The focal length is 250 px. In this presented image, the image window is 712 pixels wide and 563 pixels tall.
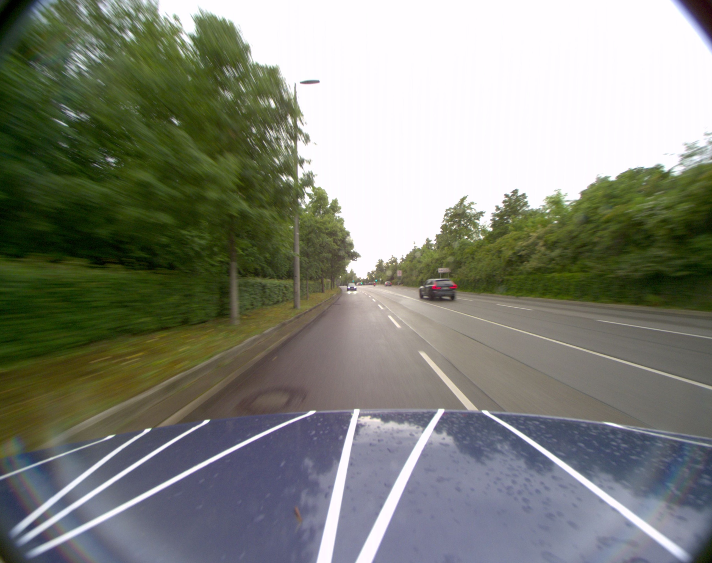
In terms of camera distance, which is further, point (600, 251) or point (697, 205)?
point (600, 251)

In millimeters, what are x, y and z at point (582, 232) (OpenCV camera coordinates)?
(13211, -3017, 14661)

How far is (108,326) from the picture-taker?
4134 millimetres

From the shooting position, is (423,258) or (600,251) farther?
(423,258)

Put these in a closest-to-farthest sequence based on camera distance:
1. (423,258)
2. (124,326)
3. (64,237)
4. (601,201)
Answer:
(124,326) → (64,237) → (601,201) → (423,258)

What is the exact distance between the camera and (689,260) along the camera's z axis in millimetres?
8781

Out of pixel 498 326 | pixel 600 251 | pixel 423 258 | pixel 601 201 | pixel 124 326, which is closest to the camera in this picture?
pixel 124 326

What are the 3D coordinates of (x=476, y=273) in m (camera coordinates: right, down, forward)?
(12.28, -1.07, 25.85)

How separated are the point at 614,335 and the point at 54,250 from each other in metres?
14.6

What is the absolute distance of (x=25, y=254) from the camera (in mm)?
5822

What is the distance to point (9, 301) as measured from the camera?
9.56ft

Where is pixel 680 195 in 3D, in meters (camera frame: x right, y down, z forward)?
(13.58, -3.72, 10.52)

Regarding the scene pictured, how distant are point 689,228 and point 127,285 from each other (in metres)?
16.9

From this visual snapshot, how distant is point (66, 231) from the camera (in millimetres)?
6127

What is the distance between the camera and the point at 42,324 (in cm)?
329

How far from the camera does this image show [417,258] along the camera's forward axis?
5615 centimetres

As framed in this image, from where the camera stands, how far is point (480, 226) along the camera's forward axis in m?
31.2

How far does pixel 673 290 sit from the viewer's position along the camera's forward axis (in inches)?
368

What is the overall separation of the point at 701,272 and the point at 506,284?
1108 cm

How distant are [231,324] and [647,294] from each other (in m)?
15.8

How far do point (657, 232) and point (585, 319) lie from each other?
461 cm

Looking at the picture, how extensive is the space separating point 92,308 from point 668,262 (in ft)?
55.6

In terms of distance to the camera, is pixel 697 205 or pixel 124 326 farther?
pixel 697 205
